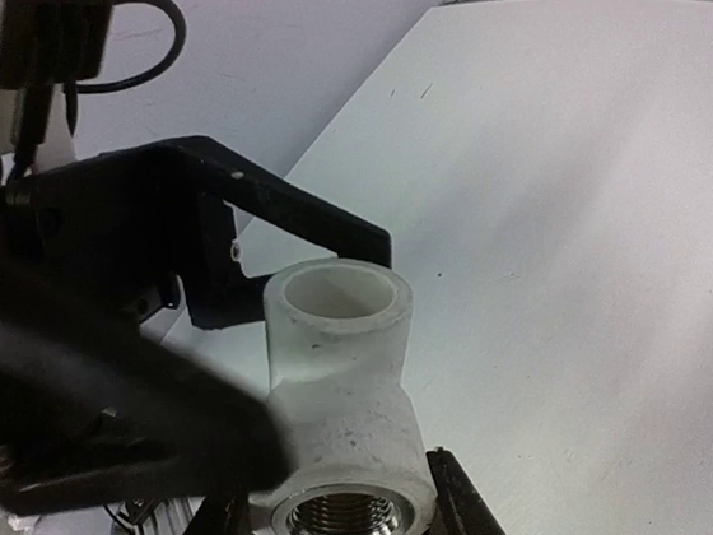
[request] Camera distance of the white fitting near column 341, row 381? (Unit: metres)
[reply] 0.087 metres
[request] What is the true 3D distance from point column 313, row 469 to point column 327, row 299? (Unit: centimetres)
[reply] 4.7 centimetres
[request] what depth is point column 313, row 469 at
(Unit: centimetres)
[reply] 6.7 centimetres
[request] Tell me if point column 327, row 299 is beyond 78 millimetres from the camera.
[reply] yes
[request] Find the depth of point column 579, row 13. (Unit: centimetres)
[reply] 38.4 centimetres
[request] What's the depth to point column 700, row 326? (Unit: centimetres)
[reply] 19.4 centimetres
